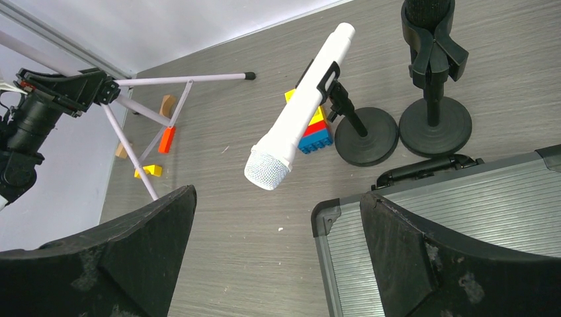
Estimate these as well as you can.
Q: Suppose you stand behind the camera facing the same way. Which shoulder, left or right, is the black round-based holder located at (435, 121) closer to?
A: Right
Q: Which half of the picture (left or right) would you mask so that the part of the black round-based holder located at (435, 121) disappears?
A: Right
